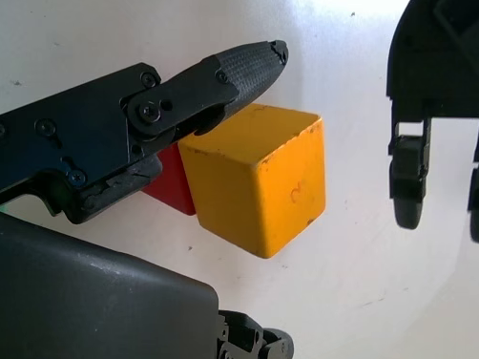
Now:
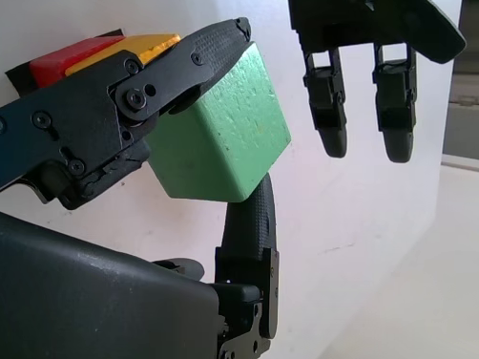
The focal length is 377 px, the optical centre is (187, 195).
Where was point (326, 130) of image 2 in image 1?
[403, 200]
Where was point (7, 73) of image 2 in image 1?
hidden
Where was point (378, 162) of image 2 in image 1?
hidden
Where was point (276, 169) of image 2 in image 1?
[329, 227]
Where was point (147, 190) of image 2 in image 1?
[212, 253]
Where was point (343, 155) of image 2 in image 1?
[414, 227]
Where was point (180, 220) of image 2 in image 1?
[238, 283]
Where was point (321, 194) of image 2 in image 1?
[363, 250]
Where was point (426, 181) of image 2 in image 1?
[451, 234]
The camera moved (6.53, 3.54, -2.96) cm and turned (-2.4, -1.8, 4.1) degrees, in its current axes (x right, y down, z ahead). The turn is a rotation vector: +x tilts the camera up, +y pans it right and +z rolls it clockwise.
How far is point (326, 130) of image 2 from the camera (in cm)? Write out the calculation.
Same point in image 1: (403, 200)
Lens distortion: small
Without the rotation = (403, 200) rotated by (2.4, 1.8, -4.1) degrees = (419, 168)
Shift in x = 419 - 326 = 93 px
Pixels from centre = 419 - 187 = 232 px
Depth = (focal length * move right - pixels from centre * move ahead) / shift = (377 * 6.53 - 232 * (-2.96)) / 93 = (2461.81 - (-686.72)) / 93 = 3148.53 / 93 = 33.9 cm
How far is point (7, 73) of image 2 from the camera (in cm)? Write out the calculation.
Same point in image 1: hidden, so can't triangulate
Depth ≈ 22.7 cm
